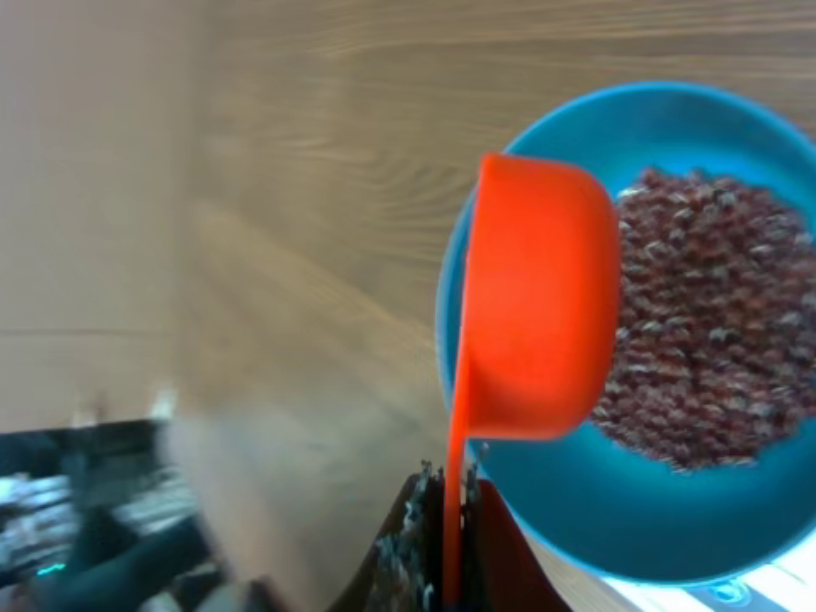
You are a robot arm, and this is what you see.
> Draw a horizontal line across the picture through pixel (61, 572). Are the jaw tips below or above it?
Above.
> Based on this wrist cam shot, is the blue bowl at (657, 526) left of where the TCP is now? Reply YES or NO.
NO.
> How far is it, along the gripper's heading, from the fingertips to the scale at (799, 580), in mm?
79 millimetres.
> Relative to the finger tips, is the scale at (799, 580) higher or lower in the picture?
Lower.
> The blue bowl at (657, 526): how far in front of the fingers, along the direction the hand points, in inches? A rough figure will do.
3 inches.
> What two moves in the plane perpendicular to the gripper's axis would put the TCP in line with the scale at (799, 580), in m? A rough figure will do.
Right: 0.13 metres, then down: 0.12 metres.
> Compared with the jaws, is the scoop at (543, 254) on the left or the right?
Right.
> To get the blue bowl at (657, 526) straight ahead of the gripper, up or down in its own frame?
Down.
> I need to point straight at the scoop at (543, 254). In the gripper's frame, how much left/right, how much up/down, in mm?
Right: 14 millimetres, then up: 38 millimetres.
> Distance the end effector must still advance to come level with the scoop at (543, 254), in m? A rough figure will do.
0.02 metres.
